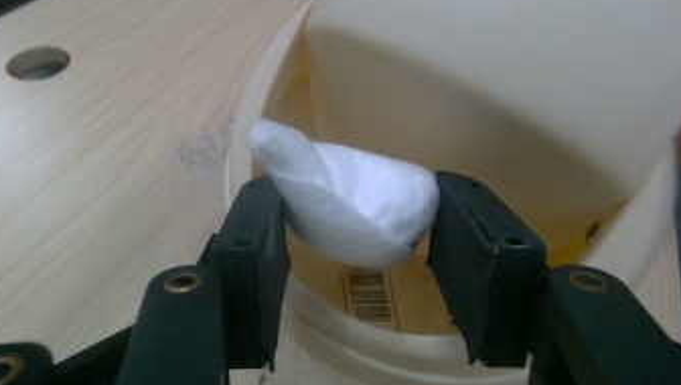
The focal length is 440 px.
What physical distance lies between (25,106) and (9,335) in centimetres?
19.2

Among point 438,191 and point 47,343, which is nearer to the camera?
point 438,191

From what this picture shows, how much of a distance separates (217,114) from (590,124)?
29.3 centimetres

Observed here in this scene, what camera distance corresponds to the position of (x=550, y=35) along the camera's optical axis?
108 mm

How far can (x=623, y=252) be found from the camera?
0.12 m

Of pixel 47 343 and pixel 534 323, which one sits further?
pixel 47 343

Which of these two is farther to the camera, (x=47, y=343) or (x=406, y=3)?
(x=47, y=343)

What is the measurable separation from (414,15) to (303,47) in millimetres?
36

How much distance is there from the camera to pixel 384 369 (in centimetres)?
11.4

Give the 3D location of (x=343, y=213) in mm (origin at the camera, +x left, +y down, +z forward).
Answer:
(-1, 4, 93)

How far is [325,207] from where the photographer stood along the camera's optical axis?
0.09m

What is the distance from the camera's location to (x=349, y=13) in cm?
11.5

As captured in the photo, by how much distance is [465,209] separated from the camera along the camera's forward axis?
8.9 cm

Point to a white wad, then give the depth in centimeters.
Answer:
(349, 193), 9.4 centimeters

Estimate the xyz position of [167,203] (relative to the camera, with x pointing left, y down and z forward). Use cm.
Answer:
(11.6, 0.7, 29.0)

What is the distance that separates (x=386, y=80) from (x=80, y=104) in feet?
1.03

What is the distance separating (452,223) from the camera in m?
0.09

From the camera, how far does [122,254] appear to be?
0.861 ft
